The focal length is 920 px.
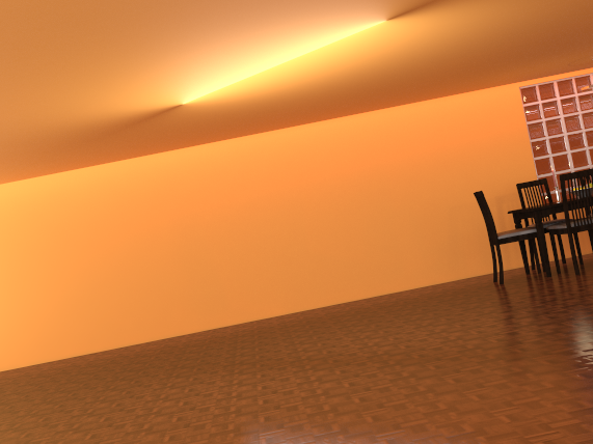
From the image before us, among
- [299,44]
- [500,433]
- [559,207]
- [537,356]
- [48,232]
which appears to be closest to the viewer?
[500,433]

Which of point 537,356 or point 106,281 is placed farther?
point 106,281

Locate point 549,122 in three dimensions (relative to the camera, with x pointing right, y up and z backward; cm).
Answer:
(245, 96, -903)

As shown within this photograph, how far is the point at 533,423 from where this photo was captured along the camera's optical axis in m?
3.05

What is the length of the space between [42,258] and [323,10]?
17.8 ft

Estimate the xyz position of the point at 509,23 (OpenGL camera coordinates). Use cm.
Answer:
(123, 115, -541)

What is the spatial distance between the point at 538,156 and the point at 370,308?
8.17ft

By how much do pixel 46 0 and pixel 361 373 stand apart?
96.8 inches

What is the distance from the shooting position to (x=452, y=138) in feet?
29.4

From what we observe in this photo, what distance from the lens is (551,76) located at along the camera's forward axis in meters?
9.02

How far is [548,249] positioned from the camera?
29.5 feet

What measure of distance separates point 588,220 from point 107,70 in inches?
174

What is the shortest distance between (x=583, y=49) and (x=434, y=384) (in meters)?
4.09

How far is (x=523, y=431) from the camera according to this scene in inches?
117

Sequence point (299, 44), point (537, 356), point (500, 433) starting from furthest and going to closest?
point (299, 44) → point (537, 356) → point (500, 433)

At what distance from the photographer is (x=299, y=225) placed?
349 inches

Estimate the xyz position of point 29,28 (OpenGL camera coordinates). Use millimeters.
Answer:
(-1000, 725, -3429)

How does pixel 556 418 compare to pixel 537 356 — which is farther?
pixel 537 356

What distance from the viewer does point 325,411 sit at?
3895mm

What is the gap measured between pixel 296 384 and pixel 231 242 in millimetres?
4205

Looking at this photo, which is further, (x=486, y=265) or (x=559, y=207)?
(x=486, y=265)

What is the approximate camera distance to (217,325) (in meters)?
8.81

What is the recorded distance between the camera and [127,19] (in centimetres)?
358
